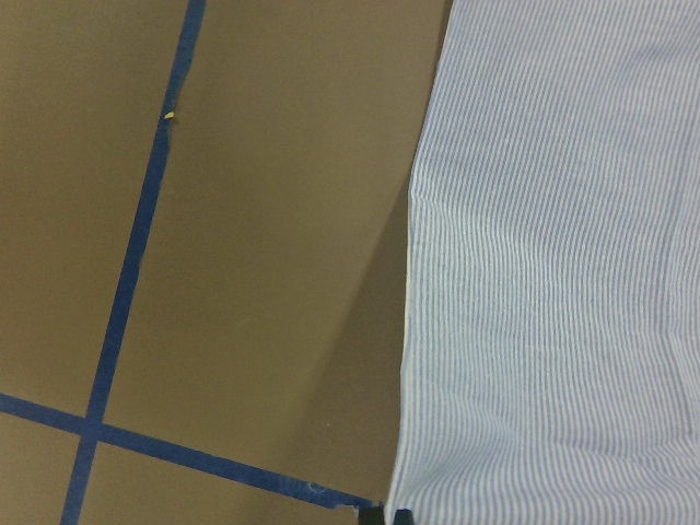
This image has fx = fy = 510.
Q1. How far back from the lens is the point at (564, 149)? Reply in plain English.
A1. 25.2 centimetres.

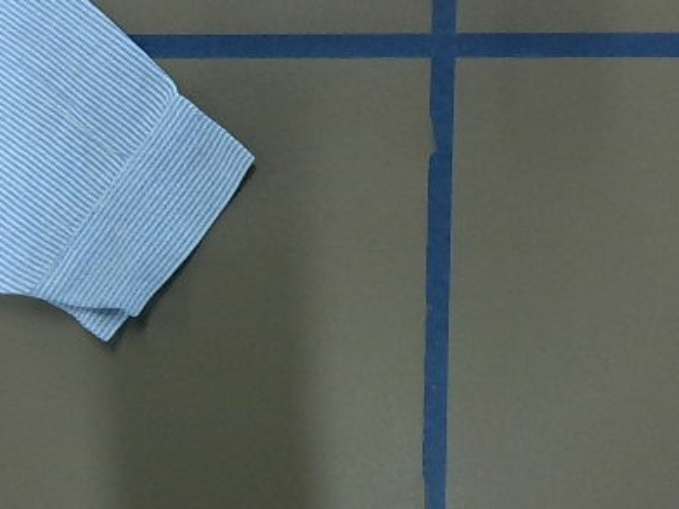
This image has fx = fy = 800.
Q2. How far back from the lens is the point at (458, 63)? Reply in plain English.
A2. 32.9 centimetres.

